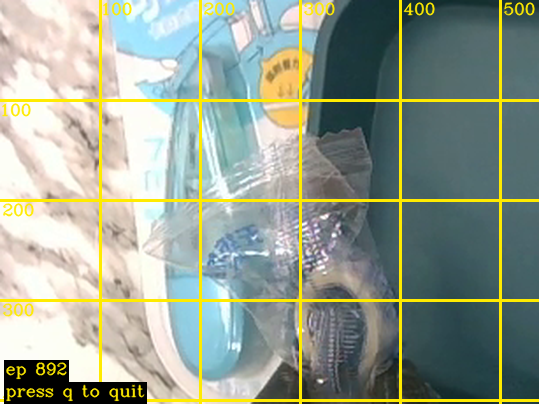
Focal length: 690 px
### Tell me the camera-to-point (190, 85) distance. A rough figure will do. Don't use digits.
twenty-one centimetres

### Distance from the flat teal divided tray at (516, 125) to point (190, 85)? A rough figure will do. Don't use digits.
nine centimetres

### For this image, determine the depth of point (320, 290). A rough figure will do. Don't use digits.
fifteen centimetres

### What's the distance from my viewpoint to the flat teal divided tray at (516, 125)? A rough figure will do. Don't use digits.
seventeen centimetres

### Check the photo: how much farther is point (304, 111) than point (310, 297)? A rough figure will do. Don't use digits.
five centimetres

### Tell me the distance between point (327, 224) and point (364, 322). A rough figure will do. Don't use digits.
two centimetres

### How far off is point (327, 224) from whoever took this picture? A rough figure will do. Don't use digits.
fifteen centimetres

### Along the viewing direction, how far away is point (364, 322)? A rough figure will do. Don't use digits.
fifteen centimetres

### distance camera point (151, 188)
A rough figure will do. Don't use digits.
twenty-four centimetres

